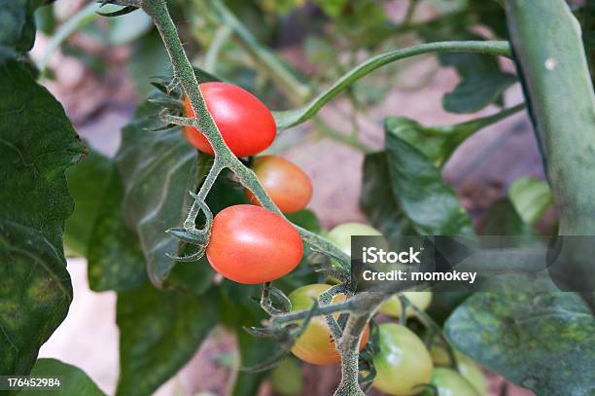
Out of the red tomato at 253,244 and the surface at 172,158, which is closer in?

The red tomato at 253,244

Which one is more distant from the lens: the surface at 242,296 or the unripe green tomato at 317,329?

The surface at 242,296

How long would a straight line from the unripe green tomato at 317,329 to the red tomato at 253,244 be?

5.0 cm

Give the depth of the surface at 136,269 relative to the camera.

51.5 cm

